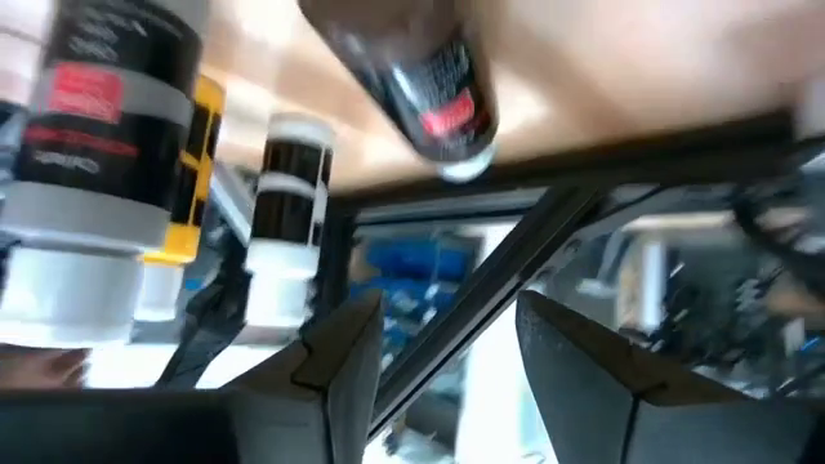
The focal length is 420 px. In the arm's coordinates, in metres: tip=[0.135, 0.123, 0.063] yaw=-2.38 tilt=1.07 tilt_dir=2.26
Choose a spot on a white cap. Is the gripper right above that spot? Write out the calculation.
White cap: at (70, 289)
Spot straight below the gripper: (480, 96)
Gap right in the picture ≈ -0.091 m
Gap up in the picture ≈ 0.012 m, ignoring height (the point only appears below the landing spot because of the viewpoint)
Picture right, in the arm's axes = (cos(yaw), sin(yaw)) = (cos(-2.38), sin(-2.38)) = (-0.724, -0.690)
Picture up, in the arm's axes = (-sin(yaw), cos(yaw)) = (0.690, -0.724)
Move = gap right * picture right + gap up * picture up = -0.091 * (-0.724, -0.690) + 0.012 * (0.690, -0.724) = (0.074, 0.054) m
Target = tip + move = (0.135, 0.123) + (0.074, 0.054) = (0.209, 0.177) m
Length of the move = sqrt(0.074^2 + 0.054^2) = 0.092 m
Lined up (within 0.02 m)? 0.092 >= 0.02, so no
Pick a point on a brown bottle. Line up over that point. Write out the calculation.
Brown bottle: at (402, 43)
Spot straight below the gripper: (480, 96)
Gap right in the picture ≈ -0.020 m
Gap up in the picture ≈ 0.025 m
Picture right, in the arm's axes = (cos(yaw), sin(yaw)) = (cos(-2.38), sin(-2.38)) = (-0.724, -0.690)
Picture up, in the arm's axes = (-sin(yaw), cos(yaw)) = (0.690, -0.724)
Move = gap right * picture right + gap up * picture up = -0.020 * (-0.724, -0.690) + 0.025 * (0.690, -0.724) = (0.032, -0.004) m
Target = tip + move = (0.135, 0.123) + (0.032, -0.004) = (0.167, 0.119) m
Length of the move = sqrt(0.032^2 + (-0.004)^2) = 0.032 m
Already lined up (within 0.02 m)? 0.032 >= 0.02, so no
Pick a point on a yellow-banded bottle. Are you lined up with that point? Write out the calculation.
Yellow-banded bottle: at (164, 263)
Spot straight below the gripper: (480, 96)
Gap right in the picture ≈ -0.110 m
Gap up in the picture ≈ -0.054 m
Picture right, in the arm's axes = (cos(yaw), sin(yaw)) = (cos(-2.38), sin(-2.38)) = (-0.724, -0.690)
Picture up, in the arm's axes = (-sin(yaw), cos(yaw)) = (0.690, -0.724)
Move = gap right * picture right + gap up * picture up = -0.110 * (-0.724, -0.690) + (-0.054) * (0.690, -0.724) = (0.042, 0.115) m
Target = tip + move = (0.135, 0.123) + (0.042, 0.115) = (0.177, 0.238) m
Length of the move = sqrt(0.042^2 + 0.115^2) = 0.122 m
Lined up (within 0.02 m)? 0.122 >= 0.02, so no
